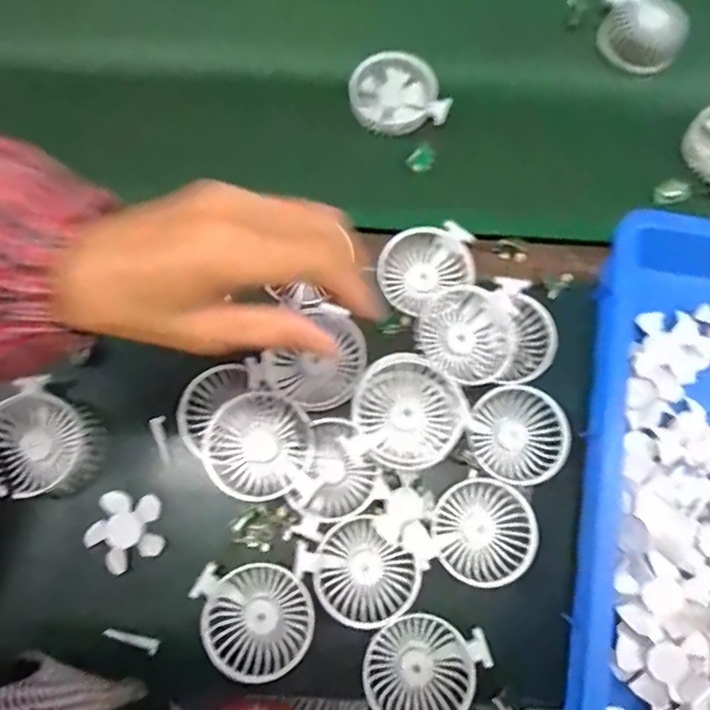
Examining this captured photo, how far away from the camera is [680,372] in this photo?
0.505 meters

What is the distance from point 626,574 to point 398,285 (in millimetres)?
322

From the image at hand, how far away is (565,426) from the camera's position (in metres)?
0.491

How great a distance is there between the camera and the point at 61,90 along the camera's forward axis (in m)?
0.732

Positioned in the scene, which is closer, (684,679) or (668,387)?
(684,679)

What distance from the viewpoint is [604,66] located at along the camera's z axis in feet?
2.144

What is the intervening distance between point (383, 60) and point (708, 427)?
0.484 m

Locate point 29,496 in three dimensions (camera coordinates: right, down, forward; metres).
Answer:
(-0.285, 0.124, 0.468)

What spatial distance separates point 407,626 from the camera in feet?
1.523

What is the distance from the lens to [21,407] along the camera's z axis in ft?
1.596

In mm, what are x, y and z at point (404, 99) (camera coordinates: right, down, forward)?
(52, -270, 566)

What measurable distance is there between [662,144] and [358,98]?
1.457ft

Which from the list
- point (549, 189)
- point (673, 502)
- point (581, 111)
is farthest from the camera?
point (549, 189)

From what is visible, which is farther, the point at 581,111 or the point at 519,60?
the point at 581,111

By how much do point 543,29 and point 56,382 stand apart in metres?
0.641

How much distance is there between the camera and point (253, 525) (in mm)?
478

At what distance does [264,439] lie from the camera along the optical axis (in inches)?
18.54

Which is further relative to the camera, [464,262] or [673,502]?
[464,262]

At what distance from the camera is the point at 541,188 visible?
759mm

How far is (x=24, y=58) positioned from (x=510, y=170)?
2.044ft

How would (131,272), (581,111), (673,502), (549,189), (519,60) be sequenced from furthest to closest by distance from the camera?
(549,189), (581,111), (519,60), (673,502), (131,272)

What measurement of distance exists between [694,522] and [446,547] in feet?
0.724

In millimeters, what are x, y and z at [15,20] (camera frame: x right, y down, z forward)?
(-504, -497, 793)
